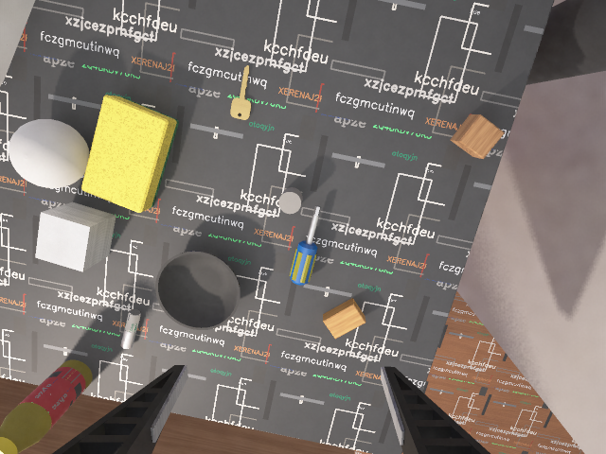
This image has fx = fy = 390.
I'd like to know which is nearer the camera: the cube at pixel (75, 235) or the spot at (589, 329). the cube at pixel (75, 235)
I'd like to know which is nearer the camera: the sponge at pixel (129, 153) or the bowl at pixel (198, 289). the sponge
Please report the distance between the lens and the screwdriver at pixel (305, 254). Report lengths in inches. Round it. 17 in
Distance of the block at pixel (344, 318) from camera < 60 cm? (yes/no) yes
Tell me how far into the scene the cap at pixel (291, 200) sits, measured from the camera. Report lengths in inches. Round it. 16 in
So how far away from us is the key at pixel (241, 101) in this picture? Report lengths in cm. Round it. 41 cm
